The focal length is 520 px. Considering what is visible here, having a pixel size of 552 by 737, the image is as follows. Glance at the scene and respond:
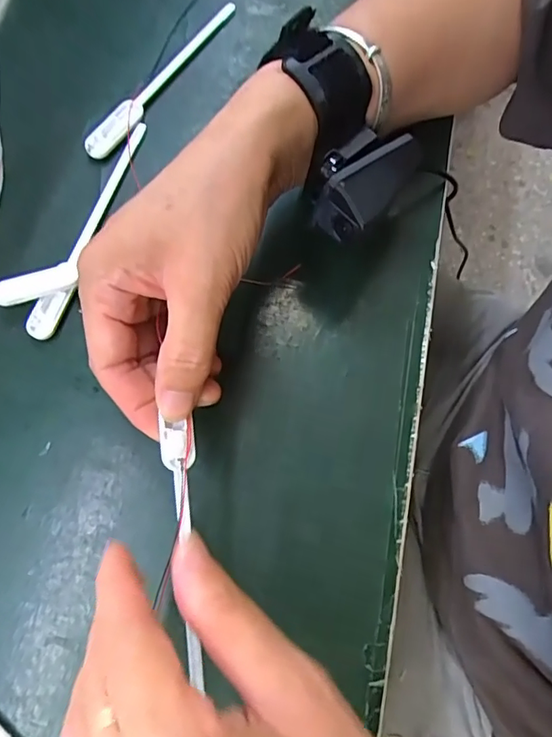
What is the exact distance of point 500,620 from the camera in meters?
0.323

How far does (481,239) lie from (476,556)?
977 mm

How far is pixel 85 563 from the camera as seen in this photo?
24.8 cm

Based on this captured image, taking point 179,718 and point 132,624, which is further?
point 132,624

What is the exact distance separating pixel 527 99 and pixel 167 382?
28.0cm

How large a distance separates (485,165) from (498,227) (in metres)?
0.140

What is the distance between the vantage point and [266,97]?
212mm

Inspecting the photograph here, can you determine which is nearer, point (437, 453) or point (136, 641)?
point (136, 641)

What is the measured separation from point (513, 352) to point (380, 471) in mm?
135

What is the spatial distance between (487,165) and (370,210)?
1.048 metres

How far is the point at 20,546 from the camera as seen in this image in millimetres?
249

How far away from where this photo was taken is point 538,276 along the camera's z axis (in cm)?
110.6

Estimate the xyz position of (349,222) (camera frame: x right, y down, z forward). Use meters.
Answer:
(0.034, -0.067, 0.238)

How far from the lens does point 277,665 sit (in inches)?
6.04

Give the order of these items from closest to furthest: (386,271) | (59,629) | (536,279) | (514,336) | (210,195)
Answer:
(210,195) < (59,629) < (386,271) < (514,336) < (536,279)

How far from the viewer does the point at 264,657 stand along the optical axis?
0.154 metres

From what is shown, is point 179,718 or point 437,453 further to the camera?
point 437,453

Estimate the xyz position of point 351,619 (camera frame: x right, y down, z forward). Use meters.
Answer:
(0.036, 0.120, 0.247)

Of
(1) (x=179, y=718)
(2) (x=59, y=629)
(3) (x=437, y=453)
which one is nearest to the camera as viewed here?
(1) (x=179, y=718)

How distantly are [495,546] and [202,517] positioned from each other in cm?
20.2

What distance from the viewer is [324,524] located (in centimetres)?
25.8

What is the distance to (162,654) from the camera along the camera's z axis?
0.148 meters

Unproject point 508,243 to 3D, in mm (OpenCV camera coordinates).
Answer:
(508, -273, 1127)
